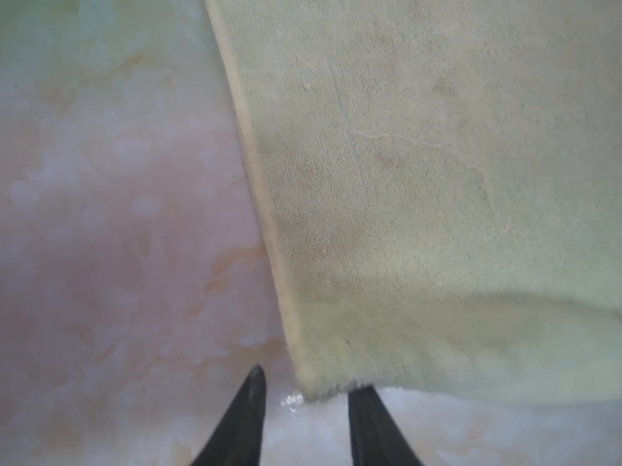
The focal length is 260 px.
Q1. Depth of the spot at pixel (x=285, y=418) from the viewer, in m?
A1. 0.139 metres

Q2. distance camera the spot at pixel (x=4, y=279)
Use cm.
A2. 15.5 centimetres

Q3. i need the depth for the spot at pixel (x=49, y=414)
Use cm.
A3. 14.8 centimetres

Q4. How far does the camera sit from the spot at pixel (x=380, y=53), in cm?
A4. 14.5 centimetres

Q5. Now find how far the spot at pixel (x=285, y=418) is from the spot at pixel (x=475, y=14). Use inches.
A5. 8.9 inches

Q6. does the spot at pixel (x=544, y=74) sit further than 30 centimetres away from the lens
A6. Nope

